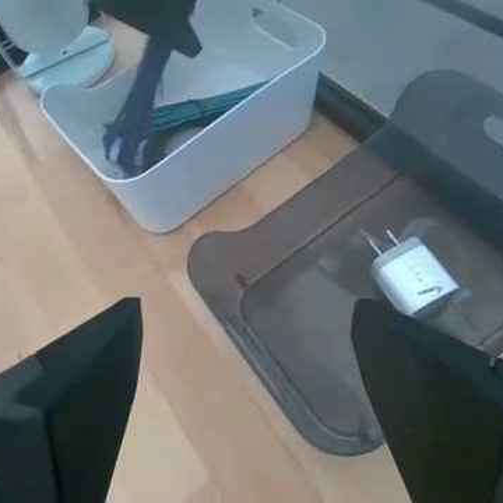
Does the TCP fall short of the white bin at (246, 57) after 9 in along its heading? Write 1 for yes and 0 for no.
1

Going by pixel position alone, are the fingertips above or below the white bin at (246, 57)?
below

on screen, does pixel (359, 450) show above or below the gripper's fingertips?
below

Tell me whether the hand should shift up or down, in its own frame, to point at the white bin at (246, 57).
up

